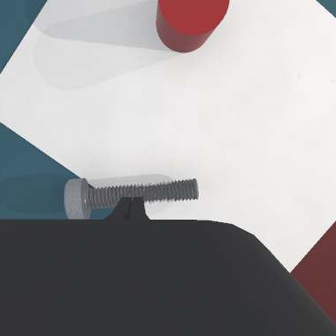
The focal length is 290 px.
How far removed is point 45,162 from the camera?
26.7cm

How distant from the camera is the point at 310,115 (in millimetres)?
276

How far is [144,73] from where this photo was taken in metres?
0.26

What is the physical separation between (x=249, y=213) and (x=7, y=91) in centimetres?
25.3

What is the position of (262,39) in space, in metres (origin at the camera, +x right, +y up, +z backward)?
(0.083, 0.114, -0.261)

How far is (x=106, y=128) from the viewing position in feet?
0.87

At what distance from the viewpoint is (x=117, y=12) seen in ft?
0.81

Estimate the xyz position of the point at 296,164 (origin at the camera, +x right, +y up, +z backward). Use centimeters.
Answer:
(12.3, 0.4, -28.3)

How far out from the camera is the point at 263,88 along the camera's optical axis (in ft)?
0.88

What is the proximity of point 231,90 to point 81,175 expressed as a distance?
159 millimetres

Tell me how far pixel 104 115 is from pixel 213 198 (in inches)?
5.10

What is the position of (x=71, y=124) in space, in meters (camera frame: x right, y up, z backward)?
(-0.088, 0.039, -0.261)

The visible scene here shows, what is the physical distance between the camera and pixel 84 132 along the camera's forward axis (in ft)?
0.86

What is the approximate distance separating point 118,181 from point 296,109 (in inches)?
7.05

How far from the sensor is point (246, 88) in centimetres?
26.7

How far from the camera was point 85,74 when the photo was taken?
25.5 cm
